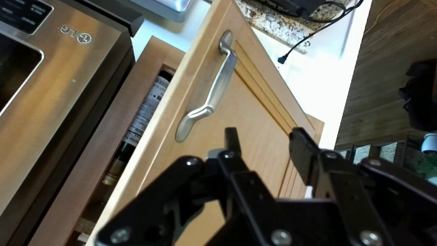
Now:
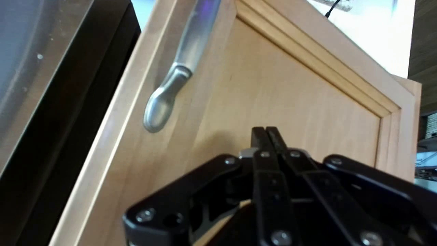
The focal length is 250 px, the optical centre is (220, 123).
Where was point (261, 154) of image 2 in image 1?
on the gripper
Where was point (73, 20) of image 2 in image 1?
[97, 60]
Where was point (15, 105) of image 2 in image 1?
[57, 108]
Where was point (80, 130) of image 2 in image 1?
[87, 126]
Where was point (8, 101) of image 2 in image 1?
[53, 105]
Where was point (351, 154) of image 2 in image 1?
[265, 162]
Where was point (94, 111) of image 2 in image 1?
[97, 114]
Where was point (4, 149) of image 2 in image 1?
[49, 133]
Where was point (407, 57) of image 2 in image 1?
[344, 97]
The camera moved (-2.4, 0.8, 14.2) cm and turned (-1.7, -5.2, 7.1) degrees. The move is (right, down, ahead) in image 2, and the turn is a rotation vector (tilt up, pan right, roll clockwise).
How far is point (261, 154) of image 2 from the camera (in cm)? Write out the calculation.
In image 1: it moves with the camera, so can't triangulate
Depth by eye ≈ 12.8 cm
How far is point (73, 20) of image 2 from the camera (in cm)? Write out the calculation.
In image 1: (97, 60)
Lens distortion: small
Corrected for the turn = (97, 60) rotated by (1.7, 5.2, -7.1) degrees = (116, 69)
Shift in y = 69 − 20 = 49 px
Pixels from centre = 69 − 123 = -54 px
Depth = (focal length × move down − pixels from centre × move ahead) / shift = (250 × 0.8 − (-54) × 14.2) / 49 = (200 − (-766.8)) / 49 = 966.8 / 49 = 19.7 cm
